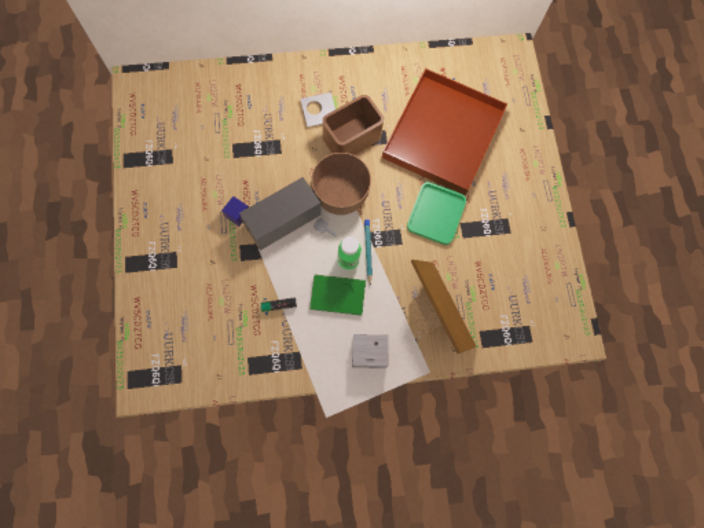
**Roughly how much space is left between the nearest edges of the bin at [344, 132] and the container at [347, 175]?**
approximately 1.2 centimetres

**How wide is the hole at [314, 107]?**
approximately 3.2 centimetres

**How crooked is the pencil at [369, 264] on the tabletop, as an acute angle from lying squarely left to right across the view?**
approximately 88 deg

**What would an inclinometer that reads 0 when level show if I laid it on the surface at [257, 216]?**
approximately 0 deg

